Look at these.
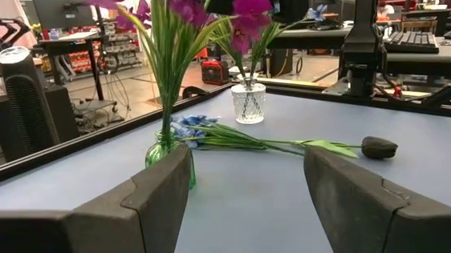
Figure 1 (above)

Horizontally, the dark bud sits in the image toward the right.
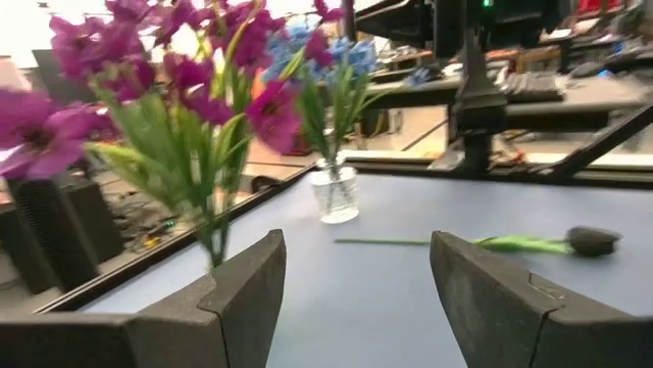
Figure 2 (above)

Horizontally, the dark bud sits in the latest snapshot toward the right.
